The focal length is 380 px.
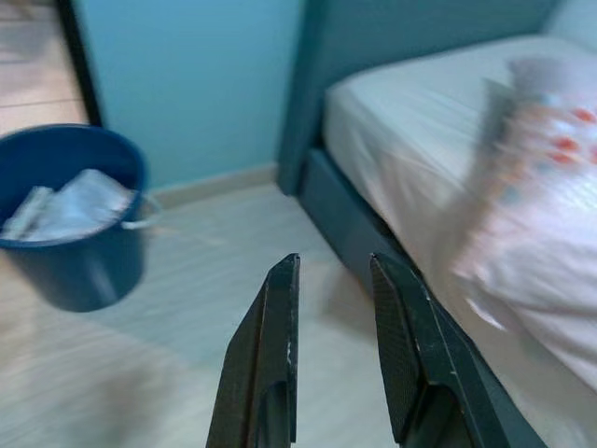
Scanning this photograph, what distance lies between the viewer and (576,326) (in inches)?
17.25

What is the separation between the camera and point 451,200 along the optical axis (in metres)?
0.630

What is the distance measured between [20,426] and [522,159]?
36.85 inches

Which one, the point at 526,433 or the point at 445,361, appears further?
the point at 526,433

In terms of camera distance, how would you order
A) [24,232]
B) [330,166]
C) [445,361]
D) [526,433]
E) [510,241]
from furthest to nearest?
[330,166]
[24,232]
[526,433]
[510,241]
[445,361]

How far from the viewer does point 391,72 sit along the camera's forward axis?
0.873 m

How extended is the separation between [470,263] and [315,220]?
2.165 feet

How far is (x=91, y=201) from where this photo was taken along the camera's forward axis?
2.709ft

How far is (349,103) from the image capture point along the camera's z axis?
0.812m

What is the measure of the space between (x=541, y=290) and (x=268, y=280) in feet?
1.475

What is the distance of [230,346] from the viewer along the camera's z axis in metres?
0.077

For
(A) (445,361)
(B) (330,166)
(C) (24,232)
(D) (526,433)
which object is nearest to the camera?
(A) (445,361)

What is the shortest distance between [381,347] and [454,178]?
607mm

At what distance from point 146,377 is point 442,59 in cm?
101.0

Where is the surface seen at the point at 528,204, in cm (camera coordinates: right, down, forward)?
(26.7, -1.7, 43.7)

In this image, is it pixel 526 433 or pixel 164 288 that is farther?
pixel 164 288

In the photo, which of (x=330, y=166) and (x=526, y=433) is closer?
(x=526, y=433)

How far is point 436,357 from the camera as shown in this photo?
0.069m

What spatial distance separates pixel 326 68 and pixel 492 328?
1.998 ft

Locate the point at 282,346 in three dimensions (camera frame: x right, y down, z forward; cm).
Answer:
(-0.3, 2.4, 7.2)

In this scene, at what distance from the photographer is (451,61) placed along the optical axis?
3.131 ft

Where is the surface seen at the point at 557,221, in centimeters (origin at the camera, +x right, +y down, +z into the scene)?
(28.8, 0.2, 41.9)

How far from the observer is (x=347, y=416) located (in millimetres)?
780
